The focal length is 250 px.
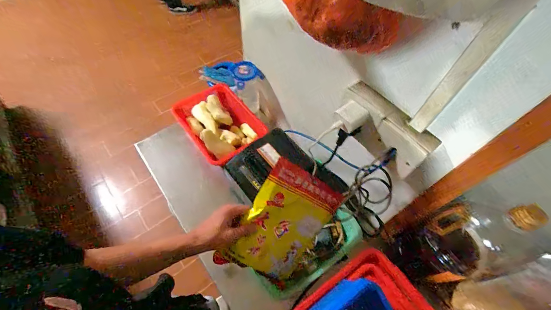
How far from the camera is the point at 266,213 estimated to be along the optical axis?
1.601 ft

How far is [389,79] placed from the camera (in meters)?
0.409

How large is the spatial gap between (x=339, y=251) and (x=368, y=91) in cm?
36.3

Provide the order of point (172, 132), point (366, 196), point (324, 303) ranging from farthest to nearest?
1. point (172, 132)
2. point (366, 196)
3. point (324, 303)

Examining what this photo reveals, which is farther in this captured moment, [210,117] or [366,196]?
[210,117]

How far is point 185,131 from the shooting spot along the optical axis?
785 mm

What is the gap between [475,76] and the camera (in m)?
0.308

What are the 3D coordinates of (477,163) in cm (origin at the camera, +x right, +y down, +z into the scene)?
(29.1, 1.2, 36.5)

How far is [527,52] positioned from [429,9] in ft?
0.438

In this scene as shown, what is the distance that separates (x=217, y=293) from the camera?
0.593 meters

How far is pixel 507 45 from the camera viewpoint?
0.271m

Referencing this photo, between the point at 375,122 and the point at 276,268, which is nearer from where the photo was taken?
the point at 375,122

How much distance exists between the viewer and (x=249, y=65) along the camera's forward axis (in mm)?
715

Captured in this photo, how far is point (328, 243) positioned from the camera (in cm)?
59.8

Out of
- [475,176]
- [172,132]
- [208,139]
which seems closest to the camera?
[475,176]

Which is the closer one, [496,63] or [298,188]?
[496,63]

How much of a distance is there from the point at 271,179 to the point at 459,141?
30.2cm

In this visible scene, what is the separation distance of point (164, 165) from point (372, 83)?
2.021 feet

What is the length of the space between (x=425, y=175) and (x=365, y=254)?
218 mm

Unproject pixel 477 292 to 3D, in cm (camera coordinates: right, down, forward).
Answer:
(40.1, 27.4, 50.4)

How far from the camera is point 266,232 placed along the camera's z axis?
500 mm

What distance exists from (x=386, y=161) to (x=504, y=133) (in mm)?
162

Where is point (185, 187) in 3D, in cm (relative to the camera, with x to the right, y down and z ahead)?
(-26.1, 9.3, 73.4)
